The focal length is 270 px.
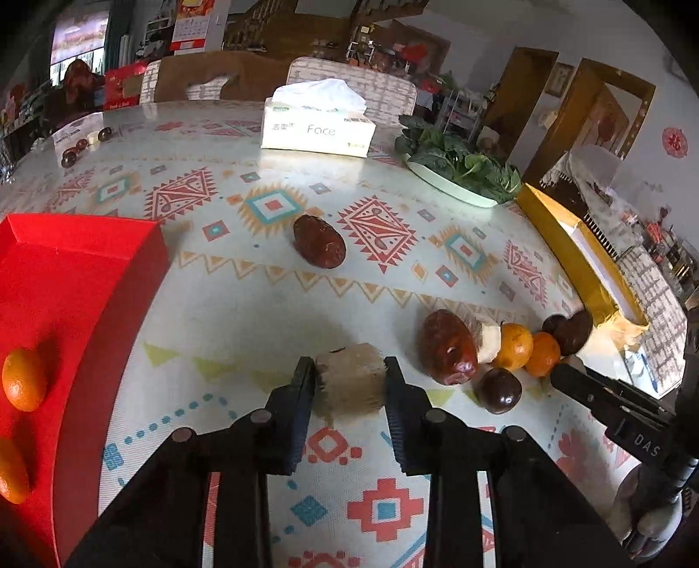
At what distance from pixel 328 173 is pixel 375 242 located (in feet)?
0.386

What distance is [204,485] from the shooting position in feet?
0.177

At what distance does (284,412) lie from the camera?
81 millimetres

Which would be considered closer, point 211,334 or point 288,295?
point 211,334

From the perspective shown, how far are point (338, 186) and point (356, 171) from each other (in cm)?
5.2

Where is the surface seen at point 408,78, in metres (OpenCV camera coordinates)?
(0.618, -2.220, 2.049)

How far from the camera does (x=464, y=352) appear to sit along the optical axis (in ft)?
0.416

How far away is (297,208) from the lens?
0.215m

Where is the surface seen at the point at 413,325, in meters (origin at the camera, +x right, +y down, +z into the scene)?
(0.041, 0.019, 0.167)

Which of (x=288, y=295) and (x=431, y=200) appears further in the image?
(x=431, y=200)

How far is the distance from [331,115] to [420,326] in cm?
26.2

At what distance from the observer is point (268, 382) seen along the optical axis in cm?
12.1

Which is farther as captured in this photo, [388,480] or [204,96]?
[204,96]

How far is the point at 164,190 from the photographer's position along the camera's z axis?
0.630ft

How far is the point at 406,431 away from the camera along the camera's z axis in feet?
0.246

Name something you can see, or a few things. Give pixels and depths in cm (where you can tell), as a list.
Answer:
- patterned table [245,306]: 14.4 cm
- red tray [66,306]
- pale banana chunk [350,385]: 10.6 cm
- lone date [319,247]: 16.4 cm
- tissue box [317,127]: 27.0 cm

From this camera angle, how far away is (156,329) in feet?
0.388

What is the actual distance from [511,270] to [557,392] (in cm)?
13.8
